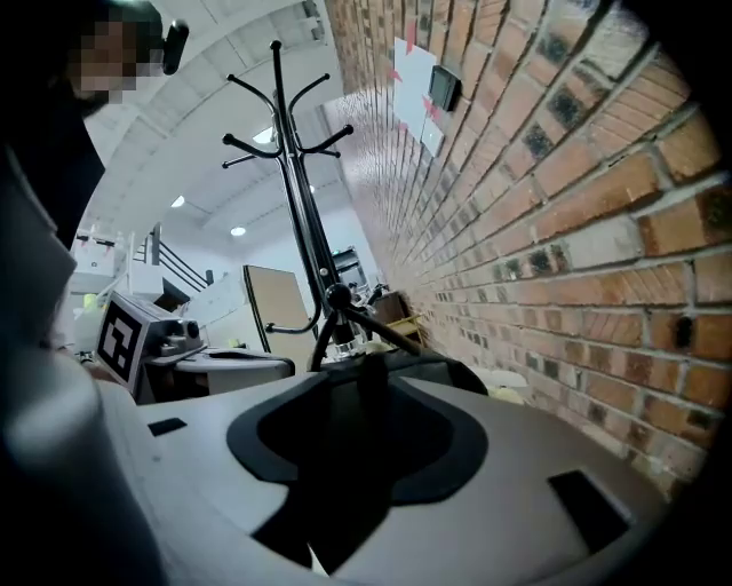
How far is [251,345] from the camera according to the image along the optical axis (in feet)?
4.667

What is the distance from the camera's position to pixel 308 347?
2039mm

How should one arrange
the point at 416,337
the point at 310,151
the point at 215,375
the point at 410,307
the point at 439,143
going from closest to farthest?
1. the point at 215,375
2. the point at 310,151
3. the point at 439,143
4. the point at 416,337
5. the point at 410,307

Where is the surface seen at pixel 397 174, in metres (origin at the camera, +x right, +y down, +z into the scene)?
(0.171, -0.586, 0.767)

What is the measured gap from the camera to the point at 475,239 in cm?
42.4

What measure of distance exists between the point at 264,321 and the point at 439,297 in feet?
4.963

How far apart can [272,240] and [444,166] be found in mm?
5339

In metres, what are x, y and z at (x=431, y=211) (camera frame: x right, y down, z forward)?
(0.263, -0.308, 0.608)

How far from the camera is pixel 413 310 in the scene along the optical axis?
1731 millimetres

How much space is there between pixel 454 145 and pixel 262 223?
5728 millimetres

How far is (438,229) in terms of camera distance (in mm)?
616

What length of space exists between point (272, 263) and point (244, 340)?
3826 mm

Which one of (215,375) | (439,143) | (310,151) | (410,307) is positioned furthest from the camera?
(410,307)

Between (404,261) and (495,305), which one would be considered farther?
(404,261)

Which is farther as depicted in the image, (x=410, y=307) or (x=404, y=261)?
(x=410, y=307)

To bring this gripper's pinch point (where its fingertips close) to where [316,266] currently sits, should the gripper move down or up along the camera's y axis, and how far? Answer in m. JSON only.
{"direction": "up", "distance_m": 0.090}

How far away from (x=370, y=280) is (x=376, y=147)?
3.907 metres

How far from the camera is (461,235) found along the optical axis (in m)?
0.482

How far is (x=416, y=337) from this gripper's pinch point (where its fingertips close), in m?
1.608

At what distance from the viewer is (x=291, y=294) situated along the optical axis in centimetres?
208.4

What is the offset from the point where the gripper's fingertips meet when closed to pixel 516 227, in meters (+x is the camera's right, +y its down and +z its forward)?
(0.313, -0.181, 0.162)

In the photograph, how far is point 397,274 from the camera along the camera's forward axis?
6.348ft

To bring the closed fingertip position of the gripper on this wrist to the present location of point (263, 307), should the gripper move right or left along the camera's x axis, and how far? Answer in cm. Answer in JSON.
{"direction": "left", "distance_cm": 97.2}

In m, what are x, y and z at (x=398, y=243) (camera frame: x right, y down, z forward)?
(0.279, -0.381, 1.335)

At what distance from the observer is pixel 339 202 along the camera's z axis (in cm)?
483.1

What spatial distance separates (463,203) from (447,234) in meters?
0.164
